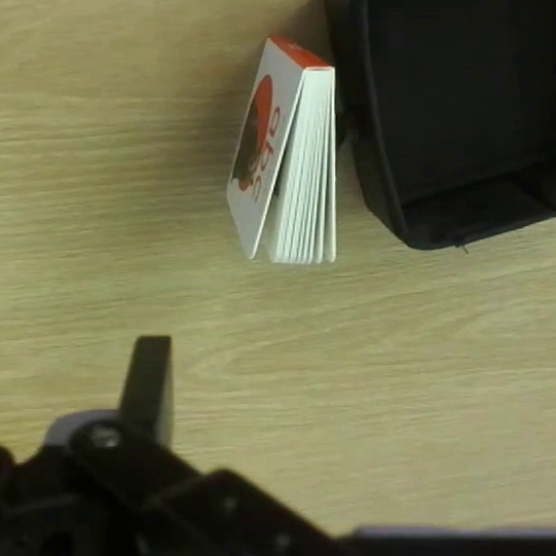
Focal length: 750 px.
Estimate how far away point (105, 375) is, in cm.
46.7
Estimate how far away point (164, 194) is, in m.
0.424
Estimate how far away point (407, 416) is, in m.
0.506
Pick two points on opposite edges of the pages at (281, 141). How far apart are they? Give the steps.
Physical size: about 11.0 cm
Endpoints: (281, 37), (281, 263)
Size in the image = 263 - 37 = 226 px
